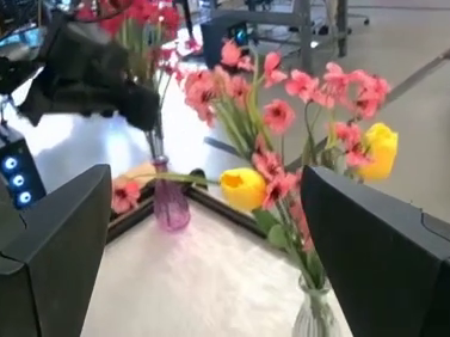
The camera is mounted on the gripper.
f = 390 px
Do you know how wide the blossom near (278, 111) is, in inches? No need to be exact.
1
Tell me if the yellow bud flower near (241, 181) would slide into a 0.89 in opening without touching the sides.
no
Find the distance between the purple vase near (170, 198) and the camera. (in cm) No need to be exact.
75
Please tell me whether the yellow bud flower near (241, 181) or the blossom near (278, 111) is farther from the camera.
blossom
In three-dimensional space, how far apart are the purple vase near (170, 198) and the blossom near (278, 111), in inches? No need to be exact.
17
